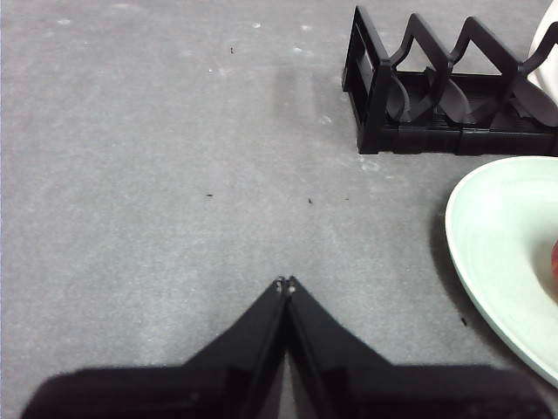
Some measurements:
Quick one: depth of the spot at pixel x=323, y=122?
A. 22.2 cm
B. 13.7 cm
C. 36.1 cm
C

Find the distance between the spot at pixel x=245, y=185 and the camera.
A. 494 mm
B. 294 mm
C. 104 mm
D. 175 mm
B

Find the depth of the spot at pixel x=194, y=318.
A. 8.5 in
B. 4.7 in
A

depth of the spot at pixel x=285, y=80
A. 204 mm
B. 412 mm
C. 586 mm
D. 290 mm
B

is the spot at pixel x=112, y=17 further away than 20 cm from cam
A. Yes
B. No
A

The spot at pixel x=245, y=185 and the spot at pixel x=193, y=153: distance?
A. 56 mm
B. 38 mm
A

